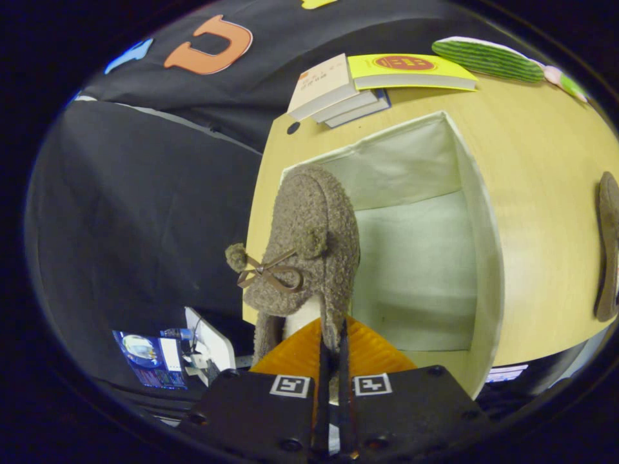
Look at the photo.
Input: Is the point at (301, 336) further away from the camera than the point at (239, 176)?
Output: No
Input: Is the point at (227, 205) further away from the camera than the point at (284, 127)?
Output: Yes
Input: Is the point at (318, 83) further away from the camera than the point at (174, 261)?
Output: No
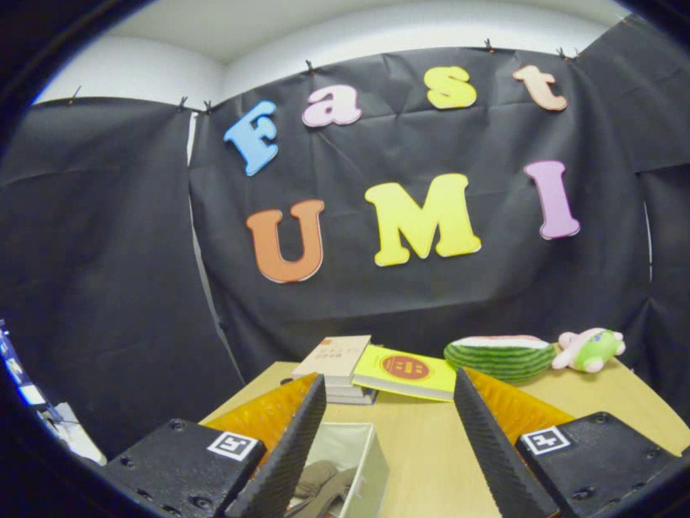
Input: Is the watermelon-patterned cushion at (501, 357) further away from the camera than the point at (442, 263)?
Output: No
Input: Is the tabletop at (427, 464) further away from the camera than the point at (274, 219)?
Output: No
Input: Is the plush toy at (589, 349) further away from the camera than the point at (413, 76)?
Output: No
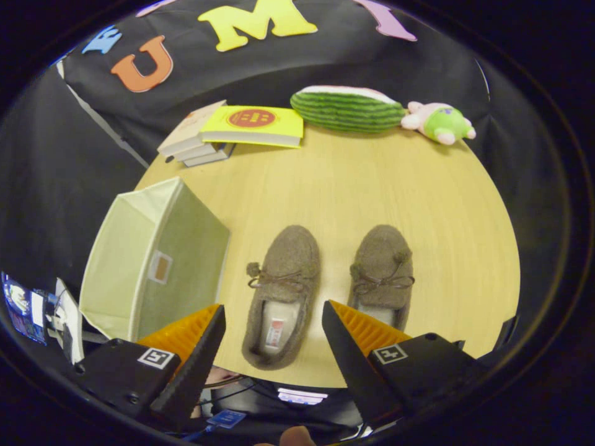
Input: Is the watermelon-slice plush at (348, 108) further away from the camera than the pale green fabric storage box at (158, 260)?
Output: Yes
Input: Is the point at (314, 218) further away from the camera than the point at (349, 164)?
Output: No
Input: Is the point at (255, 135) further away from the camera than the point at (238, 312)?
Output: Yes
